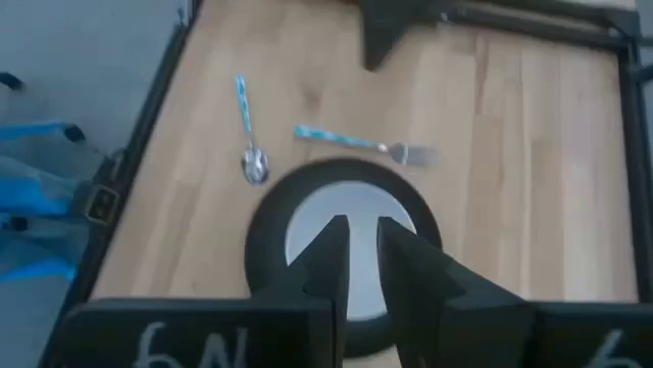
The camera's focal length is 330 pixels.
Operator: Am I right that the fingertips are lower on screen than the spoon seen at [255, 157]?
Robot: yes
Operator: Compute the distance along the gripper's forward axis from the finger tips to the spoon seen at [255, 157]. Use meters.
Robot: 0.37 m
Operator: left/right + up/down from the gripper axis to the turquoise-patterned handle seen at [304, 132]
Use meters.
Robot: left by 0.04 m and down by 0.05 m
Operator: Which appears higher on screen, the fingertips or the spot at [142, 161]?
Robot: the spot at [142, 161]
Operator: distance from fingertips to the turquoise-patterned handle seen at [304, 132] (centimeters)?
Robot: 40 cm
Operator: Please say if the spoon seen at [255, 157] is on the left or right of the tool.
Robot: left
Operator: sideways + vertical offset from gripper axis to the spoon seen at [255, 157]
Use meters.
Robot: left by 0.11 m and down by 0.08 m
